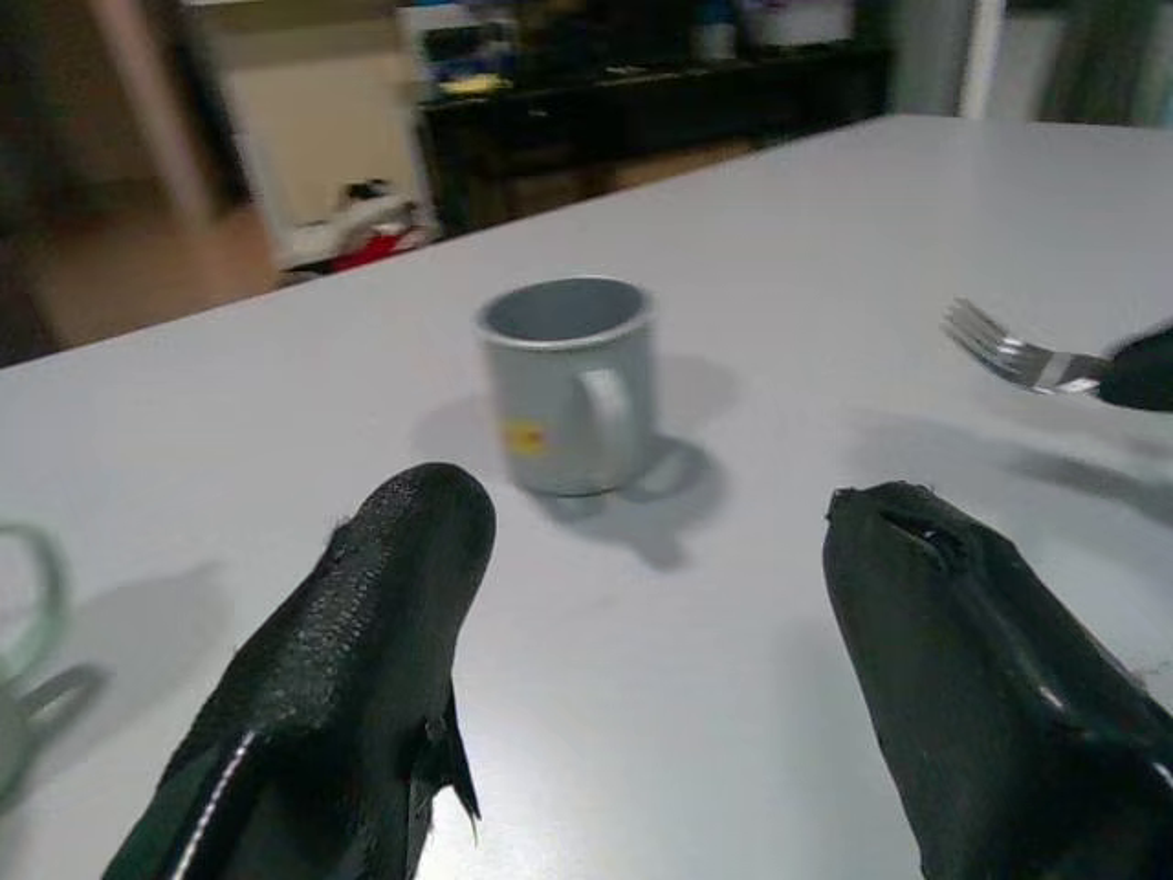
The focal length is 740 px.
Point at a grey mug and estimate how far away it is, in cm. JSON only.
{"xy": [559, 382], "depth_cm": 30.4}
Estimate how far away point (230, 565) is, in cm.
32.3
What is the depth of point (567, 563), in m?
0.306
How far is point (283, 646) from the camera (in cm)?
6.3
